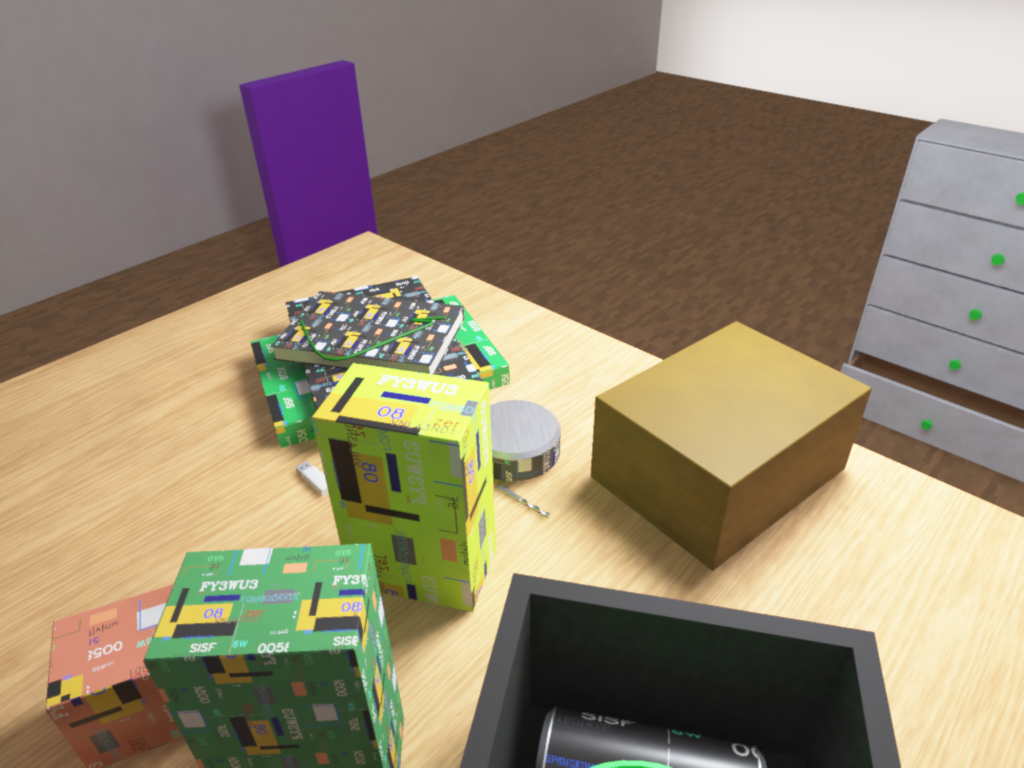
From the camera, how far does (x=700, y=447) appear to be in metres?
0.566

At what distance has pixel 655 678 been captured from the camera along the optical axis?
44.8 centimetres

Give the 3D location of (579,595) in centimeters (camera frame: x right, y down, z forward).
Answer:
(3.9, 12.1, 42.4)

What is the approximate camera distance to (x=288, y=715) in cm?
36.9

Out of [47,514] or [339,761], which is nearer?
[339,761]

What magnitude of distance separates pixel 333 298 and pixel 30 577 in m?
0.389

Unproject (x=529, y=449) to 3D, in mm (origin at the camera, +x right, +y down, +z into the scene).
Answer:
(15, 58, 654)

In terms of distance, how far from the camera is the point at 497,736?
1.205ft

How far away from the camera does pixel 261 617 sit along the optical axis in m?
0.355

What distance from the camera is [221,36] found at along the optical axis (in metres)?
2.851

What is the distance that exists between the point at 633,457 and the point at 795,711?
228mm

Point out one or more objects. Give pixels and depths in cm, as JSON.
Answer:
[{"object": "box", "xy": [279, 659], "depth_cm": 34.1}, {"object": "plug", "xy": [313, 477], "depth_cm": 67.0}]

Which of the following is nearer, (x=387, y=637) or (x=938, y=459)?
(x=387, y=637)

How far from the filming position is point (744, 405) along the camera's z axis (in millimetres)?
606

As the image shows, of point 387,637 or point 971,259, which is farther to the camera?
point 971,259

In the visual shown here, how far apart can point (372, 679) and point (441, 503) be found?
138mm

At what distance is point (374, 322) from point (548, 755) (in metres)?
0.493

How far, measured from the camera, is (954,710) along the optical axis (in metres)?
0.490
